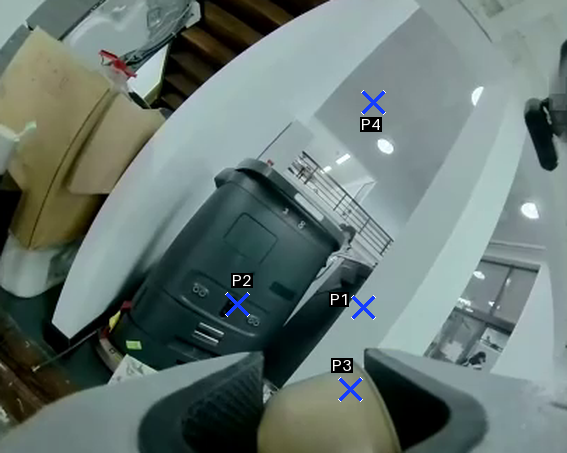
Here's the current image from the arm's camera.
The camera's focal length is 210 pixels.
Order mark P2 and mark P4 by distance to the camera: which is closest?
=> Mark P2.
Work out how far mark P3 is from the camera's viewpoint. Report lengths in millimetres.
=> Approximately 75 mm.
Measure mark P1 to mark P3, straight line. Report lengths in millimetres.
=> Approximately 657 mm.
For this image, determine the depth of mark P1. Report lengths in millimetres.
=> Approximately 652 mm.
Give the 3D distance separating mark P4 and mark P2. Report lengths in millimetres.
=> Approximately 5121 mm.
